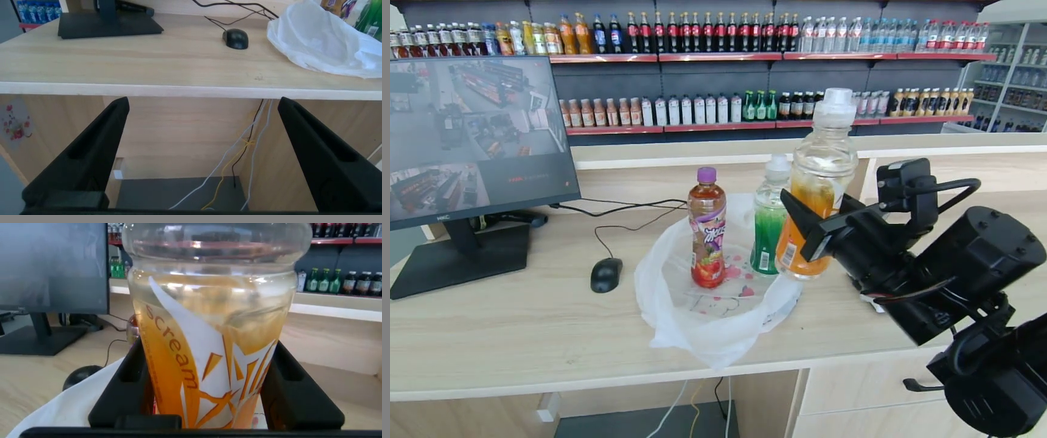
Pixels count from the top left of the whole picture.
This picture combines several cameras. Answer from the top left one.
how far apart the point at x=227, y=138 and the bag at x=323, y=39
29.1 inches
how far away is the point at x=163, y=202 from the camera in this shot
43.1 inches
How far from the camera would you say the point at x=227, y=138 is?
40.4 inches
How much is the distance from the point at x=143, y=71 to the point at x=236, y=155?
35.4 inches
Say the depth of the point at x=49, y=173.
2.8 inches
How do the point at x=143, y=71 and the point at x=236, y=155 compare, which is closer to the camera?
the point at x=143, y=71
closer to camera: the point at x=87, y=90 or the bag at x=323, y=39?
the point at x=87, y=90
